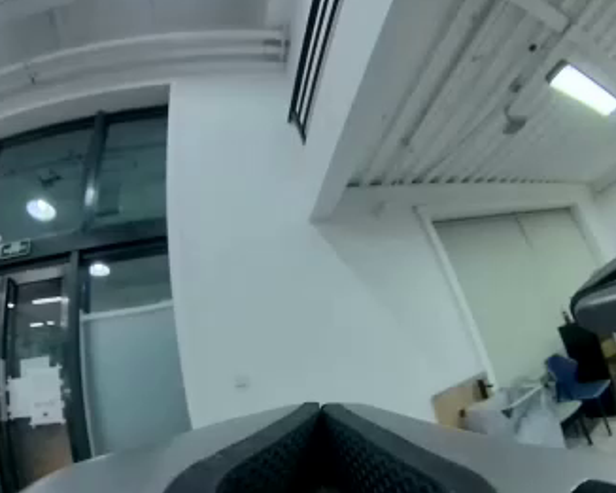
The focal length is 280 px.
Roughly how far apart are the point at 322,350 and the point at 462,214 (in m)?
2.281

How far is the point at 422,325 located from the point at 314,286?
3.194ft

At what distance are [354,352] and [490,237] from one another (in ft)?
7.746

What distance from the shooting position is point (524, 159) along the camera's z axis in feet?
9.398

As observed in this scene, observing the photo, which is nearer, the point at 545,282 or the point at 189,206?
the point at 189,206

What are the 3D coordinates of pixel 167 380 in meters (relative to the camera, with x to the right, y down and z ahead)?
(-1.073, 1.004, 1.914)

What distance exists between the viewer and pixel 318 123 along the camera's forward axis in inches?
76.28

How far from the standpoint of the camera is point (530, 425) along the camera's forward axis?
4.819 feet

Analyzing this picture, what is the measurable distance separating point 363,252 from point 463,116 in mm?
1406

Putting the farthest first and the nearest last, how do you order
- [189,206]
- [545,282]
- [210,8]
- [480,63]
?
1. [545,282]
2. [210,8]
3. [189,206]
4. [480,63]

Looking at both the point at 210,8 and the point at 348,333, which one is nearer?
the point at 348,333

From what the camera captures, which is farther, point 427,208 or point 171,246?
point 427,208

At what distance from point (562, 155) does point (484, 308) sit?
2407mm

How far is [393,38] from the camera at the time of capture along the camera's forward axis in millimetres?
1151

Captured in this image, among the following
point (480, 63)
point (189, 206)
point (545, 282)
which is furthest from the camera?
point (545, 282)

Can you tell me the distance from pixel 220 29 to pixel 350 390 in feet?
12.751

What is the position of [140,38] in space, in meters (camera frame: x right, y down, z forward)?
(-1.828, -2.308, 2.549)

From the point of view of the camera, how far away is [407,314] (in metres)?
2.258

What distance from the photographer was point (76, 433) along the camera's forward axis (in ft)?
5.026

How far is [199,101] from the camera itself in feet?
9.412

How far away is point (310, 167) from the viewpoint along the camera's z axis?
2.210 metres

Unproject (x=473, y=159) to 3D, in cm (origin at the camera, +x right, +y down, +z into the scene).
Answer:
(169.1, -91.6, 266.5)

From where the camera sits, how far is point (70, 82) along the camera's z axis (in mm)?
2611
